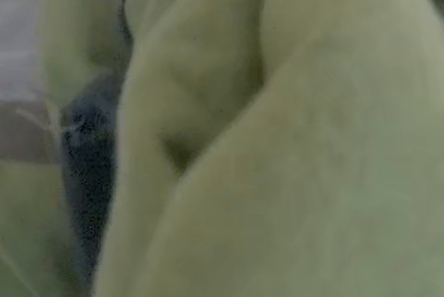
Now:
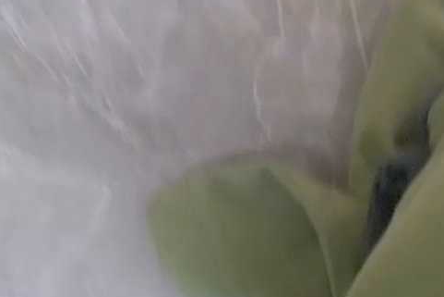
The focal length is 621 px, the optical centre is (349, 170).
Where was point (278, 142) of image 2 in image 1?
out of view
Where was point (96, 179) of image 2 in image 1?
out of view
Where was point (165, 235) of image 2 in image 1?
out of view
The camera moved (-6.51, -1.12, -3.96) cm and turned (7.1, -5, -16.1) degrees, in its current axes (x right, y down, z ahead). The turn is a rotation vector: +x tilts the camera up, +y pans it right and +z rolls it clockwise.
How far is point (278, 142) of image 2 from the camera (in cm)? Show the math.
In image 1: out of view, so can't triangulate
Estimated depth ≈ 22.6 cm
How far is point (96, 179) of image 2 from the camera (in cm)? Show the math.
In image 1: out of view, so can't triangulate
Estimated depth ≈ 20.3 cm
